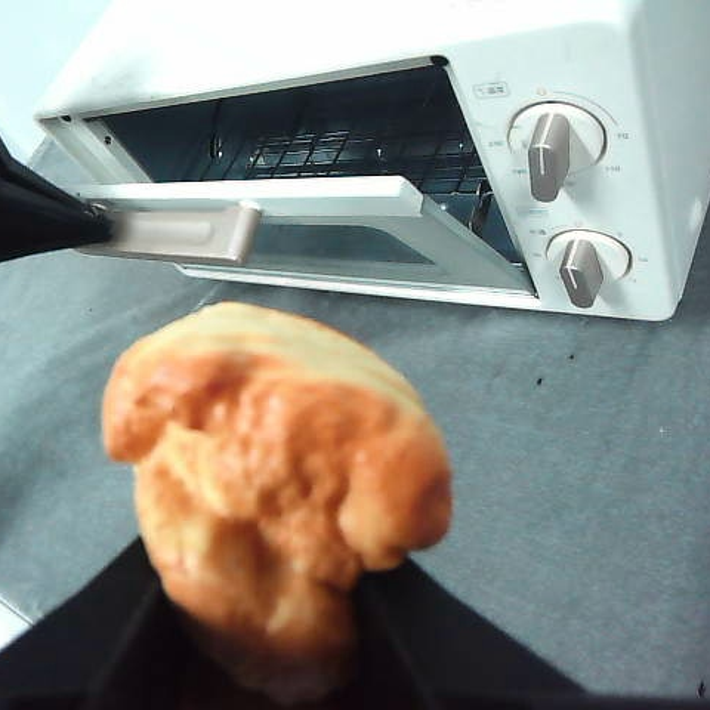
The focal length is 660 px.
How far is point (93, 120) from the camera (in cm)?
43.3
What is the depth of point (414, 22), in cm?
26.4
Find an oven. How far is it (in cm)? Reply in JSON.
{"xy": [364, 45], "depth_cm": 27.5}
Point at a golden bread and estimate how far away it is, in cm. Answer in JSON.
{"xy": [275, 474], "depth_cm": 7.9}
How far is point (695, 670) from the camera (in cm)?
27.5
